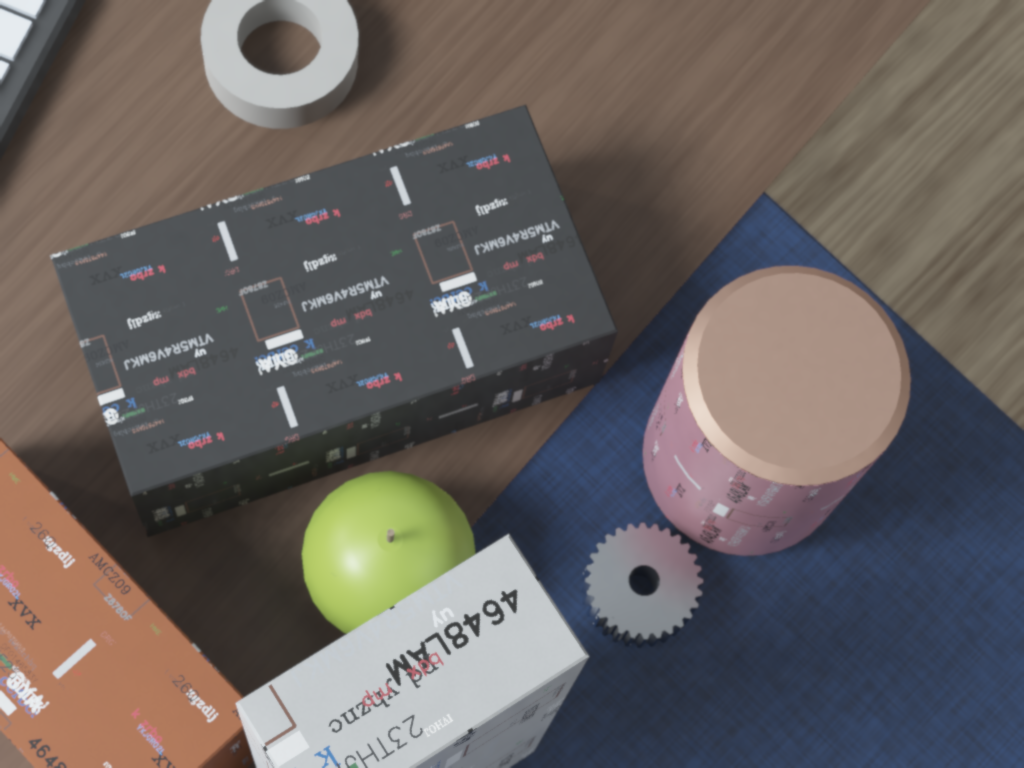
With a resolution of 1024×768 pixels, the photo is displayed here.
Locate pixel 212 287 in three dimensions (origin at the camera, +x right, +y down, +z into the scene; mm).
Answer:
(-102, -33, 746)

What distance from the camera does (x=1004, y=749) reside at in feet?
2.566

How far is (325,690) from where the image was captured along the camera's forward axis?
1.901ft

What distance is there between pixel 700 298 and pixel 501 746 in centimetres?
22.1

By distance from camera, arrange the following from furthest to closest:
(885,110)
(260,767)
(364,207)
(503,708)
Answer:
1. (885,110)
2. (364,207)
3. (260,767)
4. (503,708)

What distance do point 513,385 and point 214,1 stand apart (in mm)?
191

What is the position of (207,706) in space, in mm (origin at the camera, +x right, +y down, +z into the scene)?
(-95, 101, 688)

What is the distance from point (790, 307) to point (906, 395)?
47 mm

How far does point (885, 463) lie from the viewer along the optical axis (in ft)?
2.660

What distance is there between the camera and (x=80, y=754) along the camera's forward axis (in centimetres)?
68.1

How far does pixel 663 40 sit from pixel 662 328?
11.8 centimetres

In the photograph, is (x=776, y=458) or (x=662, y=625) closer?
(x=776, y=458)

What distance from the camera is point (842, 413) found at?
69.9cm

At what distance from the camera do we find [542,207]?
0.763m

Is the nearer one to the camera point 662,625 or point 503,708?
point 503,708

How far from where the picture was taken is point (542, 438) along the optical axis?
31.61 inches

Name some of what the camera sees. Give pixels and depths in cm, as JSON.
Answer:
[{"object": "gear", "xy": [651, 564], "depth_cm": 77.5}]

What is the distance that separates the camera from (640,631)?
0.768m
